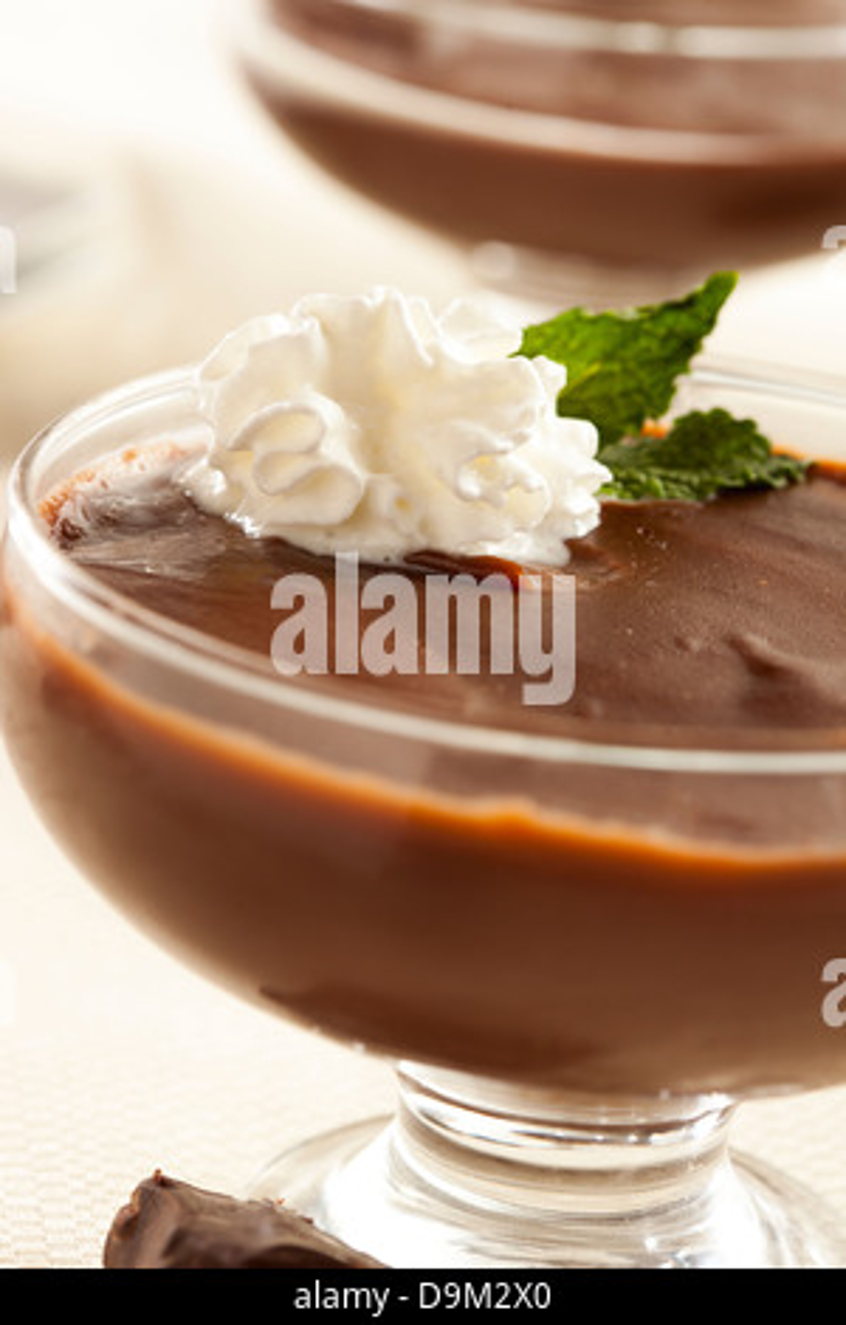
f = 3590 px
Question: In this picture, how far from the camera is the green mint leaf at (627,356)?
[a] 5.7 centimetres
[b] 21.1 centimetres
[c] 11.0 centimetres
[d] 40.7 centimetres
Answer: [d] 40.7 centimetres

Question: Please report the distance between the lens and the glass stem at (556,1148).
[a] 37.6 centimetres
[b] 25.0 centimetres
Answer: [a] 37.6 centimetres

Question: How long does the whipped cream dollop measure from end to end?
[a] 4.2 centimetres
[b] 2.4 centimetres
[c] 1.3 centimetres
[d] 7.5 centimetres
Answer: [a] 4.2 centimetres

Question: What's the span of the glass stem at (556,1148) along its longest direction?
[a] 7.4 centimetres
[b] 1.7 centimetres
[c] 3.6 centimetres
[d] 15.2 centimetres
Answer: [c] 3.6 centimetres

